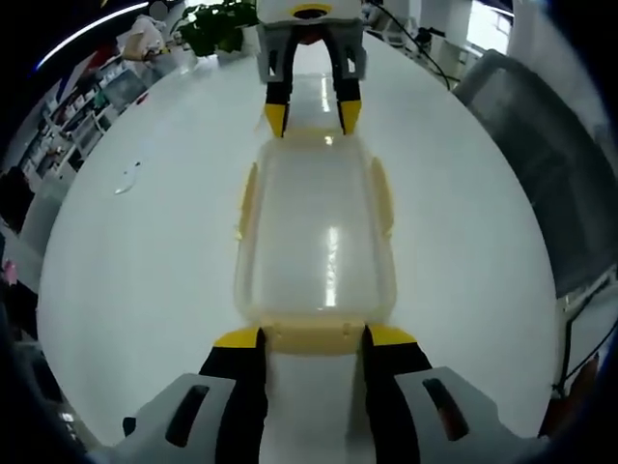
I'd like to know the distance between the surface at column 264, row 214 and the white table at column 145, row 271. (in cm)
About 13.5 centimetres apart.
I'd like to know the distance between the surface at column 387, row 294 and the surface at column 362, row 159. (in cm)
About 12.1 centimetres apart.
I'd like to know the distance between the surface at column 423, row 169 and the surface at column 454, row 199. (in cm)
About 4.4 centimetres apart.
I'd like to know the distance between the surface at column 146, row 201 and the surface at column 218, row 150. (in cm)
About 11.3 centimetres apart.
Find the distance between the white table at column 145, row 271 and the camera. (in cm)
I'd estimate 14.6 centimetres.
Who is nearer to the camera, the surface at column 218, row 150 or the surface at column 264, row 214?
The surface at column 264, row 214 is closer to the camera.
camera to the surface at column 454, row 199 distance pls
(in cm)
It's 16.3 centimetres away.
